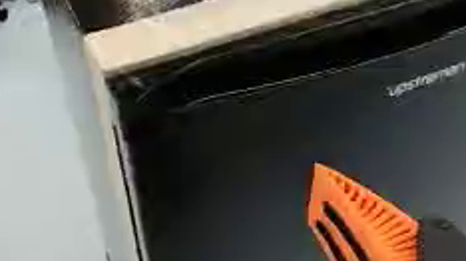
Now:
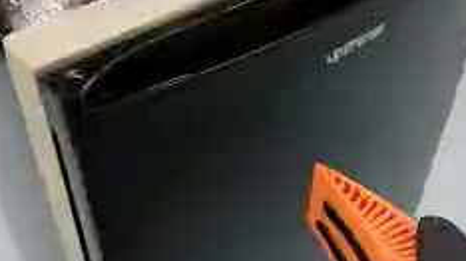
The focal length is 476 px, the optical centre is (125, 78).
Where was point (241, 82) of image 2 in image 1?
[292, 105]
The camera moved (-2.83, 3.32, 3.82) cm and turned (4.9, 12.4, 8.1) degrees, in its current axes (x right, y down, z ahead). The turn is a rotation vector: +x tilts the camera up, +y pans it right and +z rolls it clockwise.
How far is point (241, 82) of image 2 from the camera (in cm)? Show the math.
Match in image 1: (292, 105)
Lens distortion: small
With the camera's turn undone = (292, 105) rotated by (-4.9, -12.4, -8.1) degrees = (189, 128)
Parallax in x = 189 - 241 = -52 px
Pixels from centre = 189 - 125 = 64 px
Depth = (focal length * move right - pixels from centre * move ahead) / parallax = (476 * (-2.83) - 64 * 3.82) / (-52) = (-1347.08 - 244.48) / (-52) = -1591.56 / (-52) = 30.6 cm
